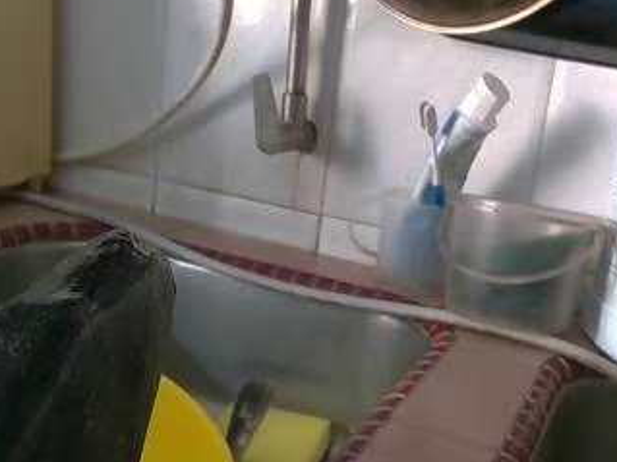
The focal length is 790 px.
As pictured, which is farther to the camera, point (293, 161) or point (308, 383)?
point (293, 161)

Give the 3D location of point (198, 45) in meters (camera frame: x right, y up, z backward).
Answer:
(-0.106, 0.182, -0.766)

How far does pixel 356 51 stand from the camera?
694mm

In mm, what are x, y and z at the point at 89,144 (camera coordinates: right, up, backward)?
(-232, 94, -845)

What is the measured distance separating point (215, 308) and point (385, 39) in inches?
11.13

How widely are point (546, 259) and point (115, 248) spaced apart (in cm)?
47.9

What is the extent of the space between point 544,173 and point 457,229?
127 millimetres

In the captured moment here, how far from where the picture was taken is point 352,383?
0.651 meters

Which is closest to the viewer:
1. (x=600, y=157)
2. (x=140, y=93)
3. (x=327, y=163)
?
(x=600, y=157)

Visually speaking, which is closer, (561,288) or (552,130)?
(561,288)

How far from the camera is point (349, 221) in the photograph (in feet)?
2.386

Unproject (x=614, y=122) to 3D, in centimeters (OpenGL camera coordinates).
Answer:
(24.7, 8.8, -60.8)

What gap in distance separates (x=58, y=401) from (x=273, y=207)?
2.286 ft

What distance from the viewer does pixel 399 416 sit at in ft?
1.441

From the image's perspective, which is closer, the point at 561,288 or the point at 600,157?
the point at 561,288

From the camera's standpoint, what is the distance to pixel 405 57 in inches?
26.54

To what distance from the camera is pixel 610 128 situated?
2.001ft

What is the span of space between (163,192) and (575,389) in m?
0.465

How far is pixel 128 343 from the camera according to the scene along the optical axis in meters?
0.084

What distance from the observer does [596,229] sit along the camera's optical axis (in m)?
0.542

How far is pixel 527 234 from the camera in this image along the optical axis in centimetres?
53.1

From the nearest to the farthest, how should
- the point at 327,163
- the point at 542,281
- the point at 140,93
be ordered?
the point at 542,281, the point at 327,163, the point at 140,93

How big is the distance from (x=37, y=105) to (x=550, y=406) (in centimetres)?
58.9
